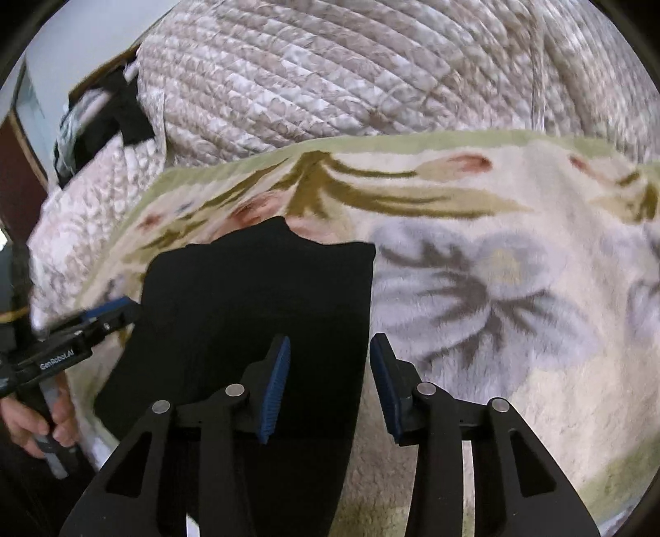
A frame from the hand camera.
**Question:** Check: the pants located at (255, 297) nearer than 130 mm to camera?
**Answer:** No

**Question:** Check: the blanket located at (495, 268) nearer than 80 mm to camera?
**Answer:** No

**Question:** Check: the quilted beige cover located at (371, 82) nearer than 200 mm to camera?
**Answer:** No

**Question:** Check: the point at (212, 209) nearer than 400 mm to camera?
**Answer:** Yes

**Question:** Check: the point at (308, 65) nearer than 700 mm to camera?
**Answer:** Yes

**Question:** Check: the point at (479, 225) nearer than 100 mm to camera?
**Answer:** No

